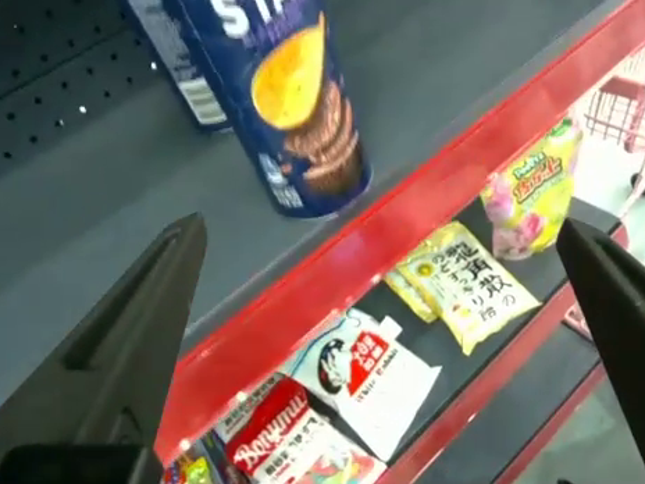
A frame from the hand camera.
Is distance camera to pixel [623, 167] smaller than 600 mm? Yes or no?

no

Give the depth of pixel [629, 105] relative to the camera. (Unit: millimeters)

Estimated at 602 mm.

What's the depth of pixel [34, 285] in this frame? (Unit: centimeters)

It's 31.7 cm away.

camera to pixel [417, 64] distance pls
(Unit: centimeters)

Pixel [417, 64] sits about 34.6 cm away.

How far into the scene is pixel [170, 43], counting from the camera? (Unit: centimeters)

Depth: 31.2 cm.

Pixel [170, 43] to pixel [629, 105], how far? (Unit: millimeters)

approx 591 mm

